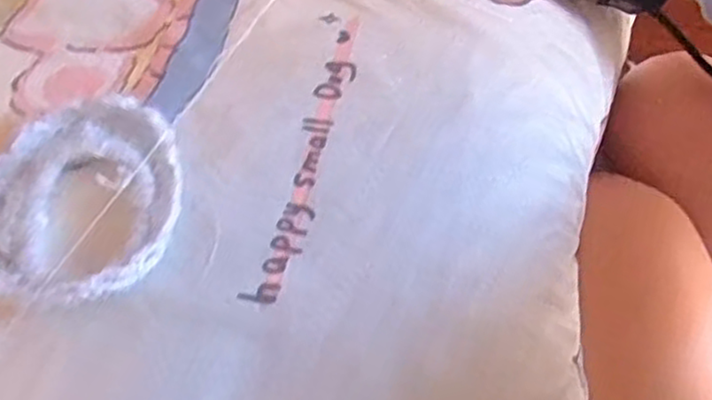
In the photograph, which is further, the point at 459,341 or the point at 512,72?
the point at 512,72

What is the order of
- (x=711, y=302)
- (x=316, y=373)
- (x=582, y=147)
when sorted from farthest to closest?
(x=711, y=302) > (x=582, y=147) > (x=316, y=373)

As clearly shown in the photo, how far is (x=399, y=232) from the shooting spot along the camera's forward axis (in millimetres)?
296

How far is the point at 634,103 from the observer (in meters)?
0.422

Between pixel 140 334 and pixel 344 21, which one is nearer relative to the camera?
pixel 140 334

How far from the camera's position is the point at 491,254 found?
299 millimetres

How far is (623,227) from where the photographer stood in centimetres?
37.9

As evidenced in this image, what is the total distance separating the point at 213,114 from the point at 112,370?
0.109m

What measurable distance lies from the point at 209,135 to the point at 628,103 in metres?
0.257

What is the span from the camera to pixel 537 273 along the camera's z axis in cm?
30.4

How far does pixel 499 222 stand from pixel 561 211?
0.119 feet

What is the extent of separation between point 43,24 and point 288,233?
17.7 centimetres

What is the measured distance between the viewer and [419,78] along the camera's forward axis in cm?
32.3

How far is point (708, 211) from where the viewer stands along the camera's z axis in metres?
0.374

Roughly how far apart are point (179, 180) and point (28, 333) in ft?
0.252

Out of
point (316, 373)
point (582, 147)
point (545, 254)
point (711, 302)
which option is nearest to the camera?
point (316, 373)

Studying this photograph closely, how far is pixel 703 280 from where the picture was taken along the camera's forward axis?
1.236 feet

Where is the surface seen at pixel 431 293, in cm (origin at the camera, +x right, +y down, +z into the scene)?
(3.2, 3.7, 29.0)

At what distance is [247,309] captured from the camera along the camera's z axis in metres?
0.293

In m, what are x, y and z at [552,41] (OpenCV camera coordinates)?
(0.101, -0.081, 0.347)

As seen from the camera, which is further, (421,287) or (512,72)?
(512,72)

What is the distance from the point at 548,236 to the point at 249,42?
16.6 cm

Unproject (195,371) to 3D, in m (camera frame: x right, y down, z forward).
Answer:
(-0.056, 0.061, 0.288)
